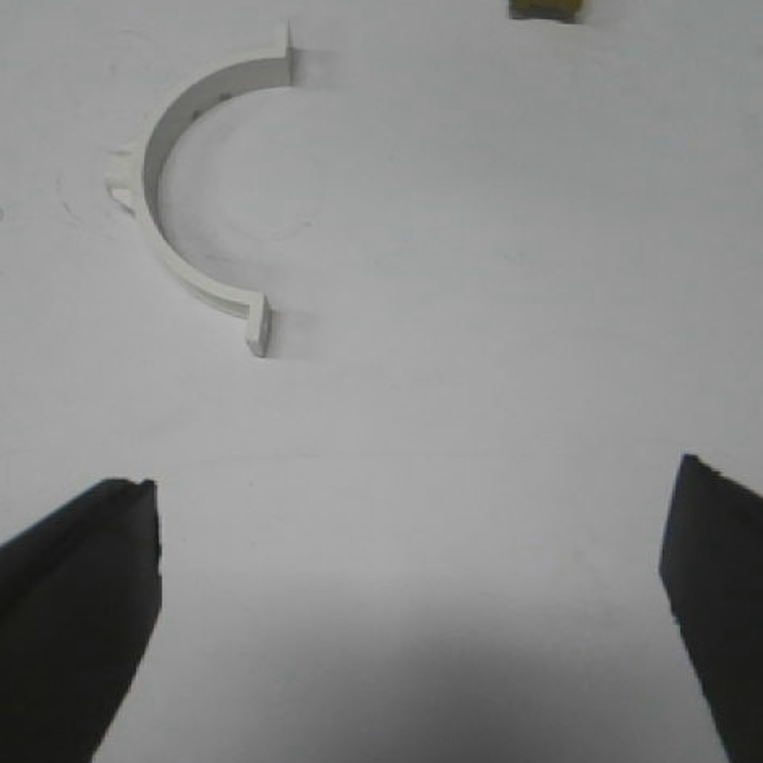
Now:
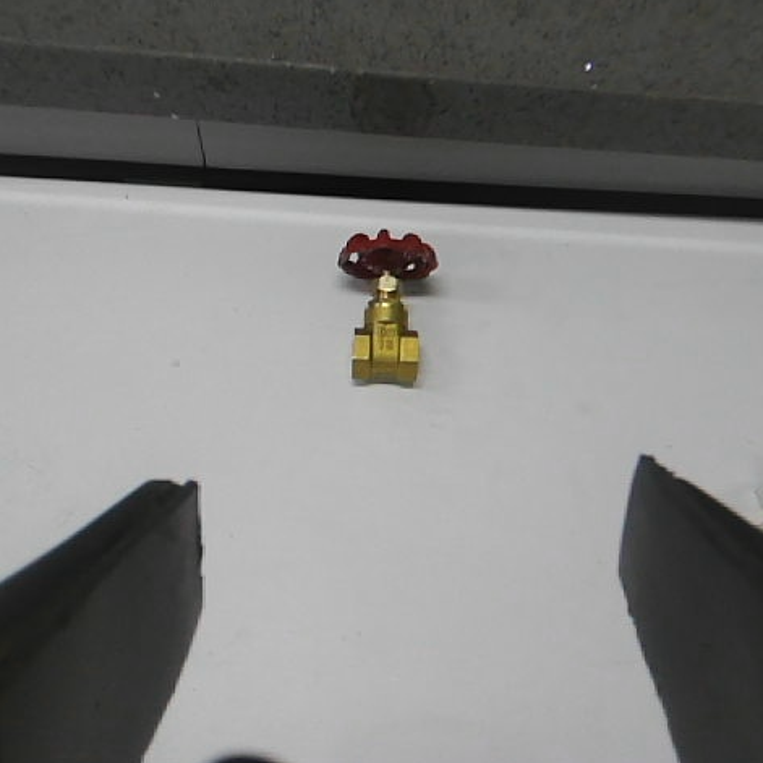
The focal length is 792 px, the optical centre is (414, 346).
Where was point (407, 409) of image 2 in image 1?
[570, 43]
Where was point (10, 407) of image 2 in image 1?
[165, 23]
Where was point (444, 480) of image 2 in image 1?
[608, 115]
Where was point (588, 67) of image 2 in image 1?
out of view
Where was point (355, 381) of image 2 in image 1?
[511, 14]
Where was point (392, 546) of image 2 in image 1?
[553, 175]
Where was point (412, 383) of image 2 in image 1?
[573, 15]
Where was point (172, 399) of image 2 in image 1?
[325, 23]
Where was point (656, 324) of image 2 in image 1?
out of view
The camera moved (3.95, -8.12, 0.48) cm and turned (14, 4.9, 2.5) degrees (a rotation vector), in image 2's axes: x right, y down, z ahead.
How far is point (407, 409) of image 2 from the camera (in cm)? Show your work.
Match in image 1: (570, 43)
Lens distortion: small
Corrected for the turn = (570, 43) rotated by (-14, -4.9, -2.5) degrees = (485, 247)
Disparity in y = 247 - 409 = -162 px
Pixels from centre = 247 - 346 = -99 px
Depth = (focal length * move down - pixels from centre * move ahead) / disparity = (792 * (-8.12) - (-99) * 0.48) / (-162) = (-6431.04 - (-47.52)) / (-162) = -6383.52 / (-162) = 39.4 cm
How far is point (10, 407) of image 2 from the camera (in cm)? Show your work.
Match in image 1: (165, 23)
Lens distortion: small
Corrected for the turn = (165, 23) rotated by (-14, -4.9, -2.5) degrees = (98, 238)
Disparity in y = 238 - 407 = -169 px
Pixels from centre = 238 - 346 = -108 px
Depth = (focal length * move down - pixels from centre * move ahead) / disparity = (792 * (-8.12) - (-108) * 0.48) / (-169) = (-6431.04 - (-51.84)) / (-169) = -6379.2 / (-169) = 37.7 cm
